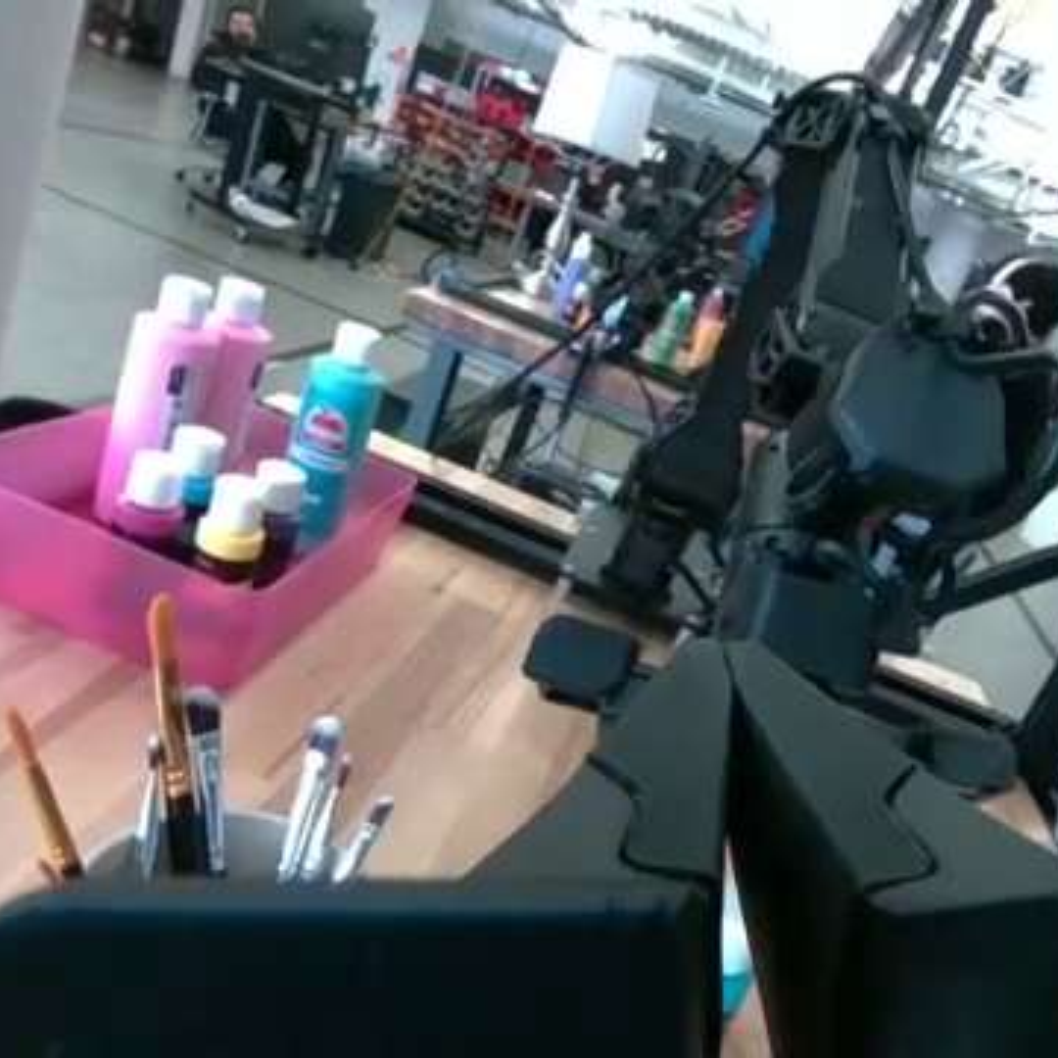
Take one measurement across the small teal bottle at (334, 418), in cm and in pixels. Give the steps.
True size ≈ 15.6 cm
Endpoints: (301, 548), (360, 323)
Size in pixels = √((360 - 301)² + (548 - 323)²) = 233 px
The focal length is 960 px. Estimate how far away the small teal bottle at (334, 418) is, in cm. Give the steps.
Distance = focal length × true size / size in pixels = 960 × 15.6 / 233 = 64.3 cm
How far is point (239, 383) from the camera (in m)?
0.619
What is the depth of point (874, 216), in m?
0.477
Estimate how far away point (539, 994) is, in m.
0.035
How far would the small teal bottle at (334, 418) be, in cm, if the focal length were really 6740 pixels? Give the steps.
Distance = focal length × true size / size in pixels = 6740 × 15.6 / 233 = 451.3 cm
